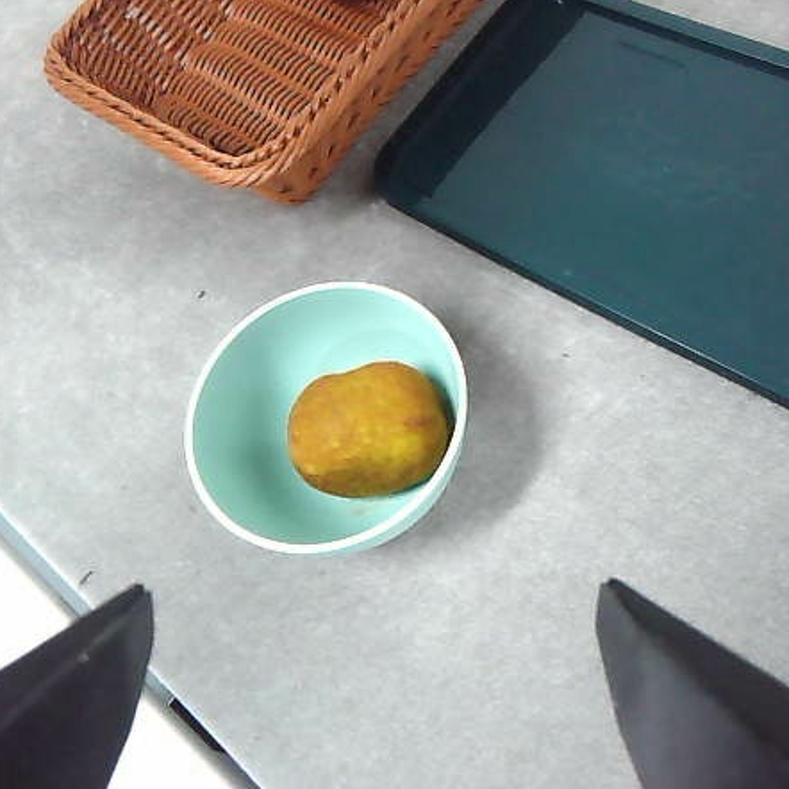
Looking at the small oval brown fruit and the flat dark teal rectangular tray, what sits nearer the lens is the small oval brown fruit.
